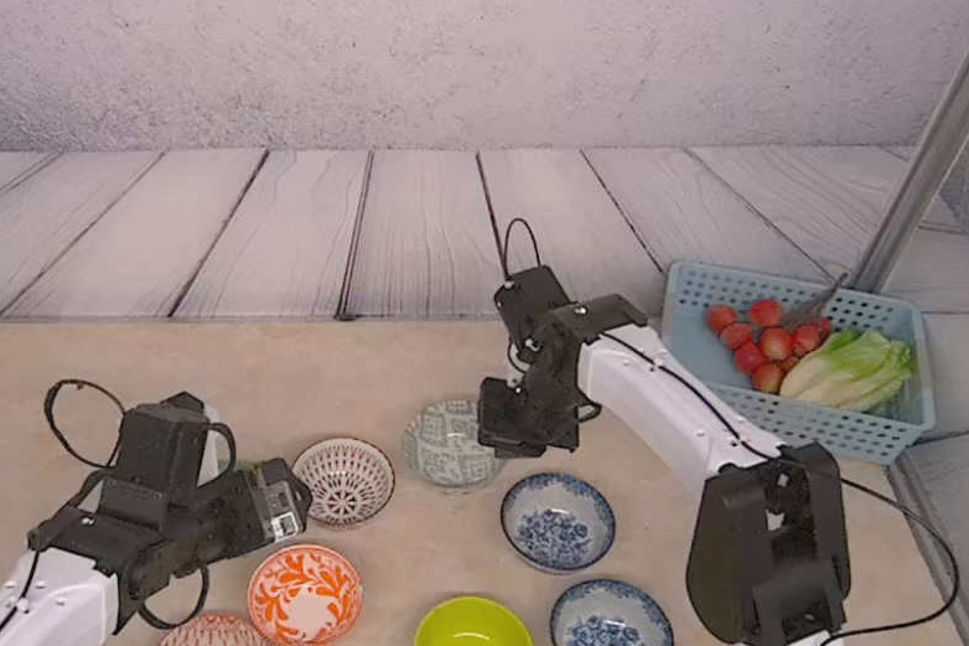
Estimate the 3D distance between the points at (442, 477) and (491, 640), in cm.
19.8
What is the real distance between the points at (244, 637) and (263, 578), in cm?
6.4
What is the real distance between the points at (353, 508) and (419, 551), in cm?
8.8
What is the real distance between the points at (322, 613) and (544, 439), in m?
0.28
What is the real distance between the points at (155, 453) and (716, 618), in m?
0.41
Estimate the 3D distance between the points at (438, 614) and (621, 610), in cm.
18.9
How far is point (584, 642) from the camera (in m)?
0.93
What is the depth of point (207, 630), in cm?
90.8
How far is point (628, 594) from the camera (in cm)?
92.4
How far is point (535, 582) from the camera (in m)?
0.98
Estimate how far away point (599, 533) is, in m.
0.99
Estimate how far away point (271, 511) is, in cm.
78.4
